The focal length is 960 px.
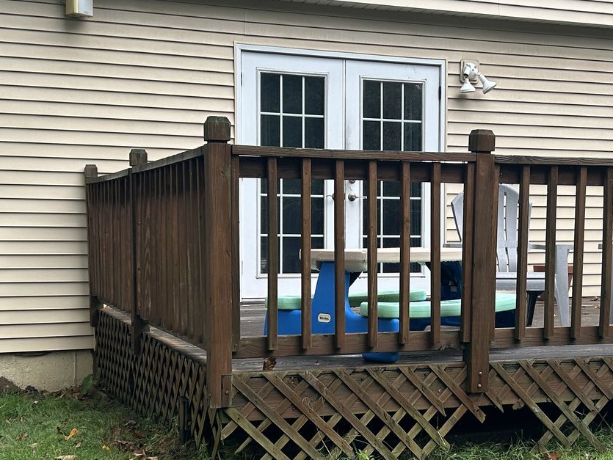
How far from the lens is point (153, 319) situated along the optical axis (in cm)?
521

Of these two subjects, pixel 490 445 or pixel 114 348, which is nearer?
pixel 490 445

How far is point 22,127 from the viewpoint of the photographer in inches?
268

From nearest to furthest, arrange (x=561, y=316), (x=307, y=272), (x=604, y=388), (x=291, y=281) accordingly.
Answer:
(x=307, y=272) → (x=604, y=388) → (x=561, y=316) → (x=291, y=281)

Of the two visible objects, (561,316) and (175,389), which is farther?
(561,316)

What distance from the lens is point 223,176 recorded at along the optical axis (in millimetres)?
4103

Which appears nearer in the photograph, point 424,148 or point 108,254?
point 108,254

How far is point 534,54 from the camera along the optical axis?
7968mm

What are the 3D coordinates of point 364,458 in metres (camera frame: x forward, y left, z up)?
(4.38, -0.27, -1.06)

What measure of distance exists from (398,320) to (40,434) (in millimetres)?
2024

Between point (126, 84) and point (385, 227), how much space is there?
227 centimetres

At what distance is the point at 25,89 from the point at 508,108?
12.3 ft

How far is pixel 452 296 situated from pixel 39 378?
300 cm

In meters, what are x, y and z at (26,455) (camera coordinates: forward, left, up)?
(4.67, 1.32, -1.08)

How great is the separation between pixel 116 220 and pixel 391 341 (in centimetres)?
229

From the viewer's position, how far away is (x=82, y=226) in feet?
22.9

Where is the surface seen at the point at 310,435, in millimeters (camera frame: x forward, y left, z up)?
(4855, -27, -1047)

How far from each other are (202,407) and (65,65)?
341 cm

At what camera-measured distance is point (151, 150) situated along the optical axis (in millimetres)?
7128

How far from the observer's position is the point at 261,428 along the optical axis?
4332 millimetres

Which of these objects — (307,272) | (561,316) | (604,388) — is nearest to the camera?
(307,272)

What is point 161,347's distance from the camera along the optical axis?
16.9 feet

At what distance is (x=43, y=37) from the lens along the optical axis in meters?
6.86
